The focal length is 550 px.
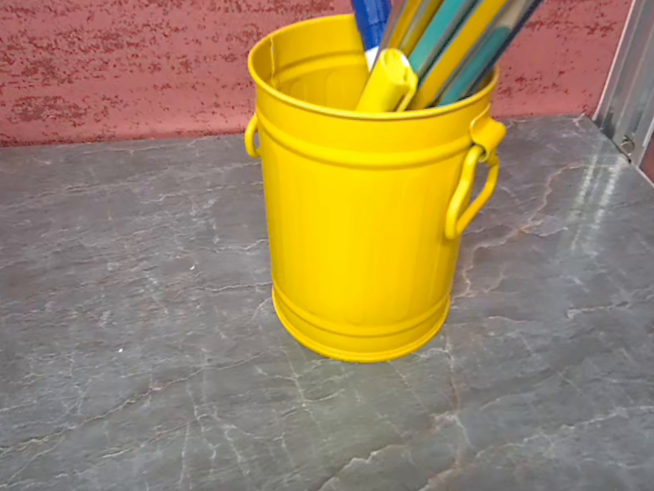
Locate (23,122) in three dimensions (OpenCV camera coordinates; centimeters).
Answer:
(-24.0, -8.8, 43.5)

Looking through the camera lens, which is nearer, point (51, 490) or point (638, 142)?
point (51, 490)

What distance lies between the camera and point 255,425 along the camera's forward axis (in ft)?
0.743

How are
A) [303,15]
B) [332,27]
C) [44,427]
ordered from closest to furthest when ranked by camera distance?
[44,427]
[332,27]
[303,15]

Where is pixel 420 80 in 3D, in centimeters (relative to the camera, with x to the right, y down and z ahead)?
(3.0, -4.8, 18.2)

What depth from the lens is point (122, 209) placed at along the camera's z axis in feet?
1.129

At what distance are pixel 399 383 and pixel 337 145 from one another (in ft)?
0.355

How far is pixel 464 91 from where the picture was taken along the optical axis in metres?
0.188

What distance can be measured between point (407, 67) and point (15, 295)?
0.233 m

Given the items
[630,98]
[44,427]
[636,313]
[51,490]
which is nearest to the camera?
[51,490]

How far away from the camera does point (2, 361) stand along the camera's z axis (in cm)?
25.2

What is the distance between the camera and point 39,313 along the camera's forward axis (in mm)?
276

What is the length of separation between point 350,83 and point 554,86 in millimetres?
279

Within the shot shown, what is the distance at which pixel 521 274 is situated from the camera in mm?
300

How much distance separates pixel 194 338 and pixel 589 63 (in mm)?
384

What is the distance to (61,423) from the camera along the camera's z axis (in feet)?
0.742

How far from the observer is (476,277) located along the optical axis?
298mm

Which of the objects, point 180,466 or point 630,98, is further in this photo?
point 630,98

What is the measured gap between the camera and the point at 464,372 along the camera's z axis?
249 mm

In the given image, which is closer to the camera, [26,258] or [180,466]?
[180,466]

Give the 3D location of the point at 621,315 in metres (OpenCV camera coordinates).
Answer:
(0.148, 0.034, 0.278)

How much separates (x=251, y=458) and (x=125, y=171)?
9.13 inches

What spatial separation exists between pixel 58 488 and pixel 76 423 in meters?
0.029
